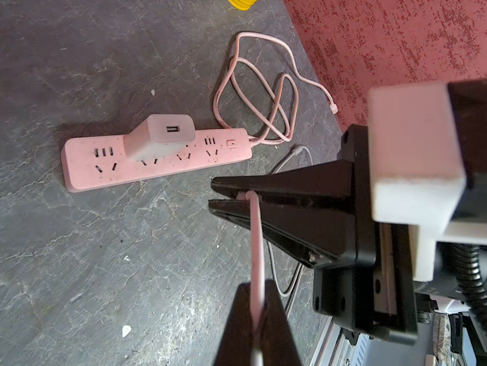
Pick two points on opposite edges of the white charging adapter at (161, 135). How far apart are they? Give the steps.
True span ≈ 7.0 cm
Edge pixels: (124, 143), (194, 128)
Span in the image = sqrt((194 - 124)^2 + (143 - 128)^2) = 72 px
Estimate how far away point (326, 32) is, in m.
0.712
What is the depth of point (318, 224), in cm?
13.4
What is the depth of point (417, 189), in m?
0.067
